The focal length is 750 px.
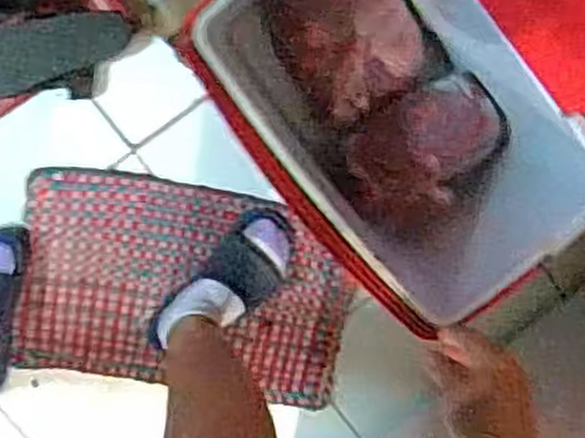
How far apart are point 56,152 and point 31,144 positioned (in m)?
0.04

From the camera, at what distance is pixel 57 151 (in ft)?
3.55

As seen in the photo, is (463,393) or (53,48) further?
(53,48)

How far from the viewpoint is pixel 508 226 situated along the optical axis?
89.0cm

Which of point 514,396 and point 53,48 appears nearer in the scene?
point 514,396

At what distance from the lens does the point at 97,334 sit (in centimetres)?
115.2

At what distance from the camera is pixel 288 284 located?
114.7 cm

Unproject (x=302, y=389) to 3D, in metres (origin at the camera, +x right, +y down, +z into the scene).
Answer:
(0.017, 0.257, 1.192)

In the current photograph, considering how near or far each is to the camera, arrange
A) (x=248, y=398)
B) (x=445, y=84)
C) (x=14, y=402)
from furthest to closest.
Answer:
(x=14, y=402), (x=445, y=84), (x=248, y=398)

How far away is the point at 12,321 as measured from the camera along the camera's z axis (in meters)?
1.13

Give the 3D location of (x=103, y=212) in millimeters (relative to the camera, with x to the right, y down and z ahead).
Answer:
(-276, -13, 1115)

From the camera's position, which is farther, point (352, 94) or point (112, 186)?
point (112, 186)

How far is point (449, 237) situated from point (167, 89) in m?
0.45

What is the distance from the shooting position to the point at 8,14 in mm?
1001

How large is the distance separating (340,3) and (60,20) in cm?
39.2

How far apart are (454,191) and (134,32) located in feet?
1.64

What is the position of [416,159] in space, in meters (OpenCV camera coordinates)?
(0.160, -0.078, 0.957)

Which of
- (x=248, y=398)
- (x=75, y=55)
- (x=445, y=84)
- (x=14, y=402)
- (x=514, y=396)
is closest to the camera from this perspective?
(x=514, y=396)

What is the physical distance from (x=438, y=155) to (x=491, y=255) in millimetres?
150

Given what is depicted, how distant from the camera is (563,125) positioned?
78.2 cm

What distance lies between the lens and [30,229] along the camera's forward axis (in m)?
1.11

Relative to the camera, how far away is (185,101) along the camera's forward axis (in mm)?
1081

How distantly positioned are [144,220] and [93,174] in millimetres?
99
